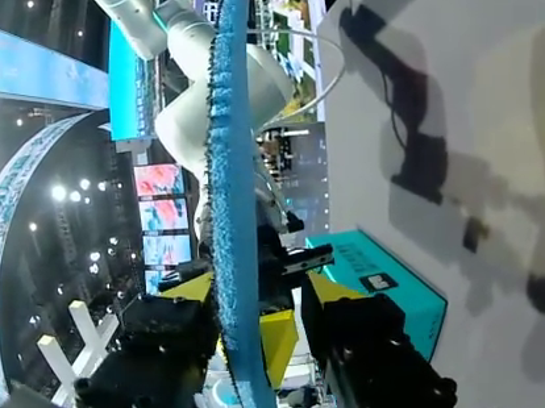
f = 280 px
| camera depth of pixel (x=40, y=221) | 3.6 metres. |
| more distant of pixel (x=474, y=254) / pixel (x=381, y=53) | Pixel (x=381, y=53). |
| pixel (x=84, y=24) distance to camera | 3.8 metres. |
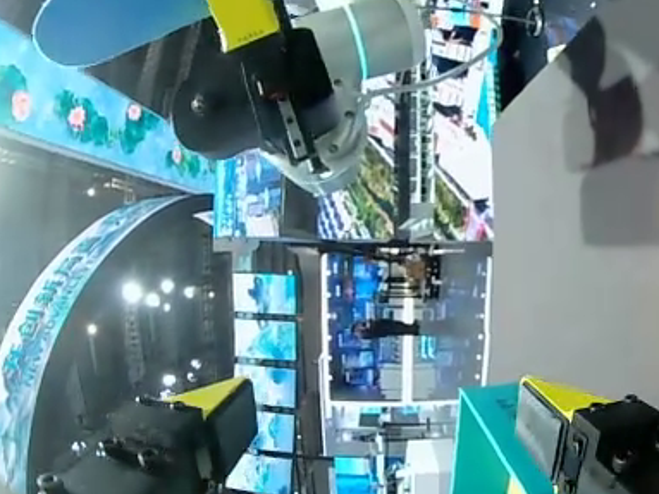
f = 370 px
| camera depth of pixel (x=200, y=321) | 6.4 metres. |
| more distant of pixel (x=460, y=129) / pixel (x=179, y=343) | Pixel (x=179, y=343). |
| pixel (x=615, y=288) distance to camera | 0.3 metres. |
